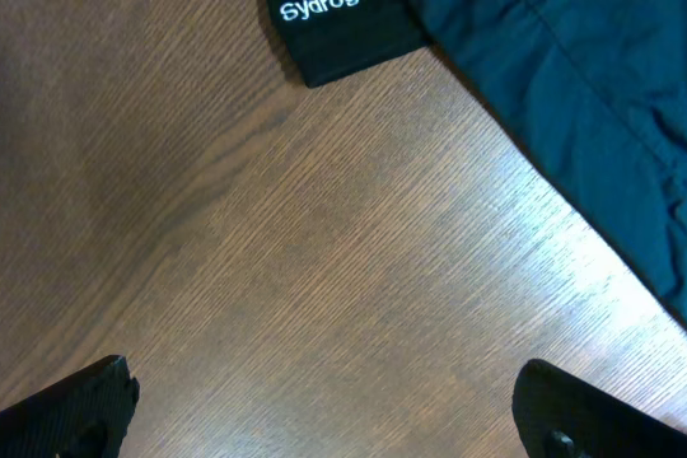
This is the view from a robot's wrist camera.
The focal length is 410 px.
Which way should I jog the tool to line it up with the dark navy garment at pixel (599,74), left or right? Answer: The dark navy garment at pixel (599,74)? right.
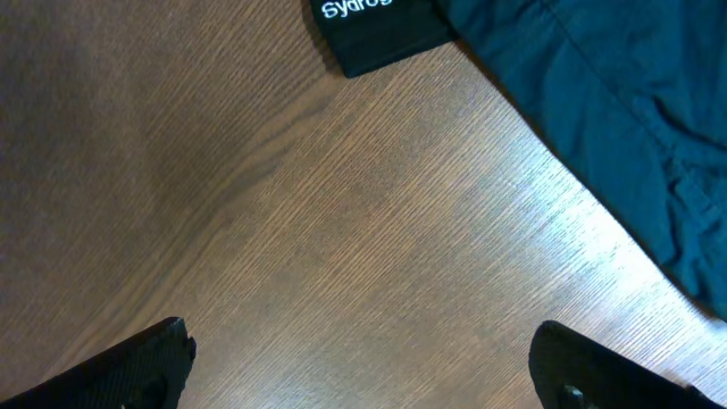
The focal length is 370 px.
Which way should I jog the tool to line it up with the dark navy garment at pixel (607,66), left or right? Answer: The dark navy garment at pixel (607,66)? right.
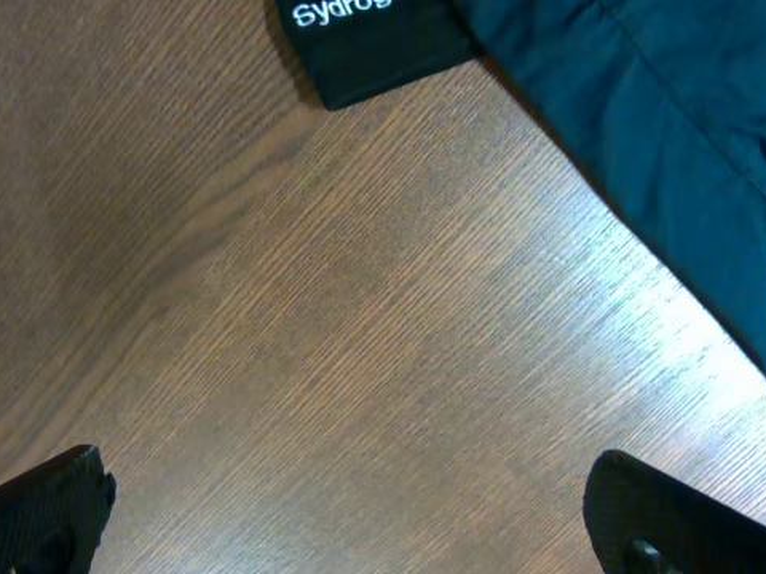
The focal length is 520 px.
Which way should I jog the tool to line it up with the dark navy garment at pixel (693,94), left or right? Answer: The dark navy garment at pixel (693,94)? right.
